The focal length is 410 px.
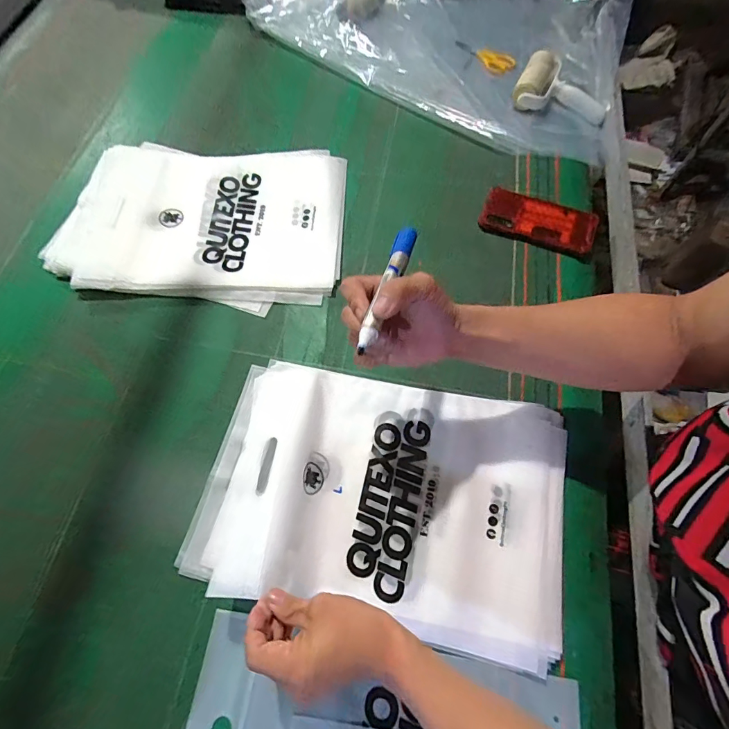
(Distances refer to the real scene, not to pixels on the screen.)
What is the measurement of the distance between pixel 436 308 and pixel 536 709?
392 millimetres

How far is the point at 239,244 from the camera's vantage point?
62.5 centimetres

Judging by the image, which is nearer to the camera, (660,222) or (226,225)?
(226,225)

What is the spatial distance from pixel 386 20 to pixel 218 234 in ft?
1.932

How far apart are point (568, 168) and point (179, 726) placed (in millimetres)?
886

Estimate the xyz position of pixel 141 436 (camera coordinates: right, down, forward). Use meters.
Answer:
(-0.283, 0.092, 0.525)

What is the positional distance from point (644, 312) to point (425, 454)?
0.265 metres

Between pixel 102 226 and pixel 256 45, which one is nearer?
pixel 102 226

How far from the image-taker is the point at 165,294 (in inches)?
23.44

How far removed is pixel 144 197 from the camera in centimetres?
65.6

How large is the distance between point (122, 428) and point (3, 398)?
6.64 inches

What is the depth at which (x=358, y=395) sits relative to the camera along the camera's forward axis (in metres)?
0.522

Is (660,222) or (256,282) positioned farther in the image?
(660,222)

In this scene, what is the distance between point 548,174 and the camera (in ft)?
2.251

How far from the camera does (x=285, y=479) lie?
0.459 metres

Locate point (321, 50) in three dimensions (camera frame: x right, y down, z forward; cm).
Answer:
(-8.2, -59.5, 78.4)

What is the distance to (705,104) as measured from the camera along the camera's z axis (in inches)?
76.11

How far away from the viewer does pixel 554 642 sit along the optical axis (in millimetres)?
407

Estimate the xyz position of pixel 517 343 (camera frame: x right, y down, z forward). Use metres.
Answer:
(0.145, -0.020, 0.391)

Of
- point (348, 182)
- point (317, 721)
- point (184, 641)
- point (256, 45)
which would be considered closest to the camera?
point (317, 721)

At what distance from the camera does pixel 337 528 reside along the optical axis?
1.512ft

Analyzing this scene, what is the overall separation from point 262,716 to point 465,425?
0.362m

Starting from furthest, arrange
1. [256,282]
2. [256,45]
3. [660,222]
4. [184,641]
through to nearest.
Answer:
[660,222]
[256,45]
[256,282]
[184,641]
